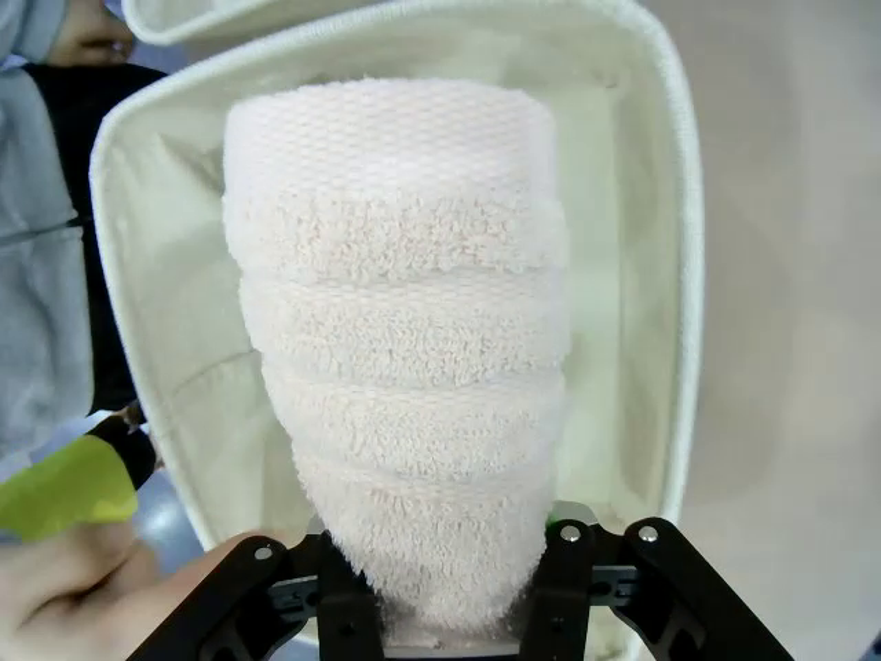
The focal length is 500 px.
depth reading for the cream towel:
3.2 in
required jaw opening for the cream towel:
2.3 in
